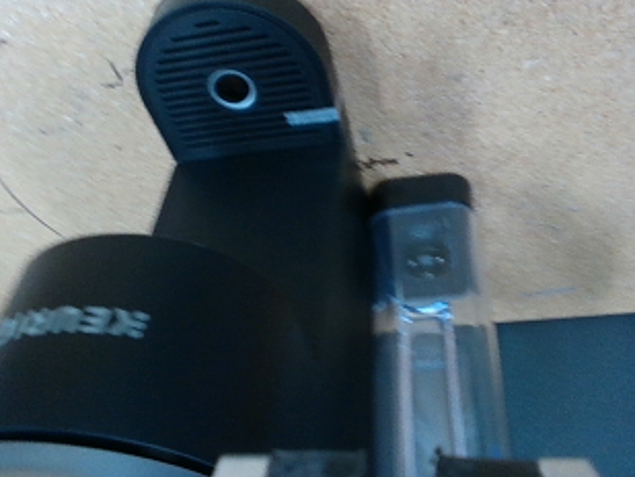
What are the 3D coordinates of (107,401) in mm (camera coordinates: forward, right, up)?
(191, -63, -49)

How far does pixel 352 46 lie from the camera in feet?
1.271

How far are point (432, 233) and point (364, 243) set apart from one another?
5.5 centimetres

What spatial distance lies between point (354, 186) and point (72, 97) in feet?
0.665

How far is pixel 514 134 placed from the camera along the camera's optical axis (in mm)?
428

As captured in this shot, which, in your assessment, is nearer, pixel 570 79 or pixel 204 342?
pixel 204 342

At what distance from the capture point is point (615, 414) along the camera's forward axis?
52.6cm

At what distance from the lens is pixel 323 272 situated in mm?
335

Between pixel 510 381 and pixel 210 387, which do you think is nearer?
pixel 210 387

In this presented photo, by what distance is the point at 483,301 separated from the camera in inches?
16.34

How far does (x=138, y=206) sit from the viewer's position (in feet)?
1.702

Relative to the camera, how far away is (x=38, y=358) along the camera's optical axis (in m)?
0.202

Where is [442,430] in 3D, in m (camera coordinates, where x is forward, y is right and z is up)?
(0.291, 0.058, -0.089)

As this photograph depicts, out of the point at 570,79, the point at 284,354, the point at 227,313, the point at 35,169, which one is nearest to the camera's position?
the point at 227,313

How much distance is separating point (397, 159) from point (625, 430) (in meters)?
0.298

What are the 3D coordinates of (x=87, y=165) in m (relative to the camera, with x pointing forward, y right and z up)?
(0.488, -0.176, 0.056)

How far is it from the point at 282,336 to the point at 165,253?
56 millimetres

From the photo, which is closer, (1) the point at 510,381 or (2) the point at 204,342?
(2) the point at 204,342

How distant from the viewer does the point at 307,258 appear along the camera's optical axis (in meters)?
0.343

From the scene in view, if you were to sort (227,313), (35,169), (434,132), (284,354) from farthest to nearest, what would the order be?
(35,169) > (434,132) > (284,354) > (227,313)

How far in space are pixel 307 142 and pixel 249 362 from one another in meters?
0.215

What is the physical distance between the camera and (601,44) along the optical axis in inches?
14.64

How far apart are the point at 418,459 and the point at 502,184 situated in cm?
24.6
